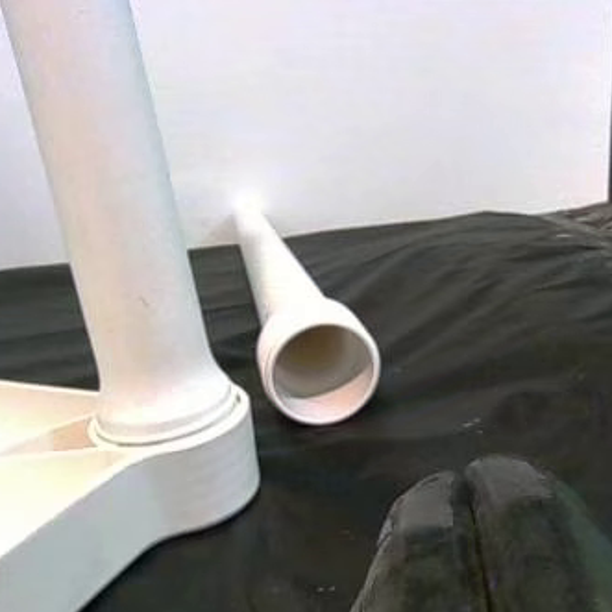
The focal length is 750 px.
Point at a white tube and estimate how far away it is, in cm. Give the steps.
Location: (163, 389)
Edge pixels: (58, 214), (171, 188)
Size in pixels = sqrt((171 - 58)^2 + (214 - 188)^2) = 116 px
Real size: about 3.4 cm
Distance = focal length * real size / size in pixels = 750 * 3.4 / 116 = 22.0 cm
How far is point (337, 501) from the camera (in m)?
0.27
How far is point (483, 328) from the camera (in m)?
0.39
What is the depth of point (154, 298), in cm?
23.0
